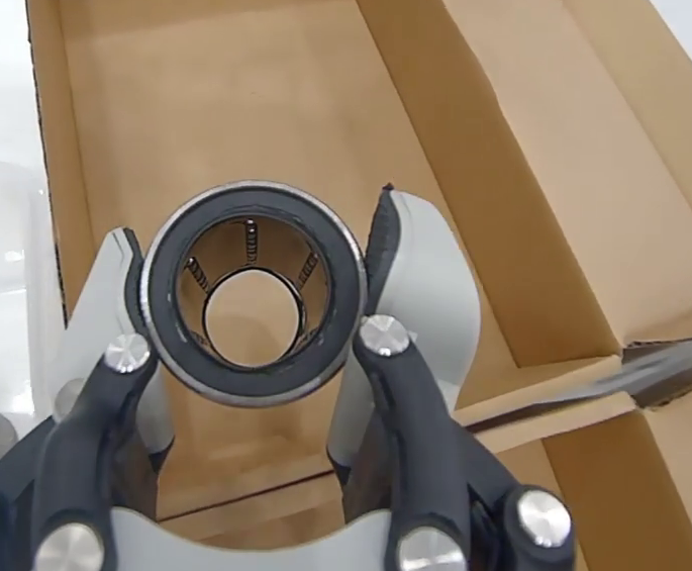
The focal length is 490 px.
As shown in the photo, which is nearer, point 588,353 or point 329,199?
point 588,353

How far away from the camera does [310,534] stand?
23.0 centimetres

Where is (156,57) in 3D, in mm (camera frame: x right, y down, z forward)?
(-121, -142, 277)

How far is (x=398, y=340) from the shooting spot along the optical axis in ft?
0.309

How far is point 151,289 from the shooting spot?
0.332 feet

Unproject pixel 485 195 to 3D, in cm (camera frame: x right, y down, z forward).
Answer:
(7.1, -4.6, 26.2)

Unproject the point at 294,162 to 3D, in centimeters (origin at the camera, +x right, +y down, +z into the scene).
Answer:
(-3.3, -7.1, 27.7)

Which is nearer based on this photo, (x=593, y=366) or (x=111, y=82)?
(x=593, y=366)

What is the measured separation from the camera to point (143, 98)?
268 millimetres

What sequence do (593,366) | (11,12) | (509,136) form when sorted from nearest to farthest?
(593,366), (509,136), (11,12)

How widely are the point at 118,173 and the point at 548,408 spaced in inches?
9.38

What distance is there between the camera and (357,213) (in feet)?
0.906

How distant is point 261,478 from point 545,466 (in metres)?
0.161

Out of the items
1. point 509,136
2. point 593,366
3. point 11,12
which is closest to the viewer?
point 593,366

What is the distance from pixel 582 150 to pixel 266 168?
17.6 cm

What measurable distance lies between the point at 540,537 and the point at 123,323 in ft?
0.267

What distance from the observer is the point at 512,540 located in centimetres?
7.5

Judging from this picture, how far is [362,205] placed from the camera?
278mm

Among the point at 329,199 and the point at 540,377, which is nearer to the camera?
the point at 540,377

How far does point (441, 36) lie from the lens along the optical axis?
261mm

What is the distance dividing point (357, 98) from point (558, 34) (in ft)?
0.533

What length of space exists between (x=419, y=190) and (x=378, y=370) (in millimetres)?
216

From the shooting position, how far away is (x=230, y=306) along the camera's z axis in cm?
24.6
